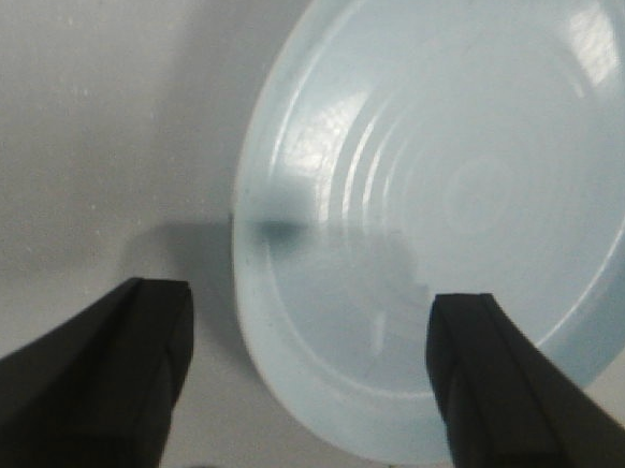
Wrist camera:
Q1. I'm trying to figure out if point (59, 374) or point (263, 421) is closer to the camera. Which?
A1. point (59, 374)

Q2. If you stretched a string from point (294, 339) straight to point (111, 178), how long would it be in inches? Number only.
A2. 3

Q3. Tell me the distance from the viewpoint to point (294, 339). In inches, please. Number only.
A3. 7

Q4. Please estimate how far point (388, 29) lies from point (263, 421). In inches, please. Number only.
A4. 5

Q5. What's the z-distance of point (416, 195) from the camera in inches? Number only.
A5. 7

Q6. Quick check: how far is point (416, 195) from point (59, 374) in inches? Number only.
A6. 5

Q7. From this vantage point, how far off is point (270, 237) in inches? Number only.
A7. 6

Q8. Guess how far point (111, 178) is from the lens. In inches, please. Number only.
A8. 6

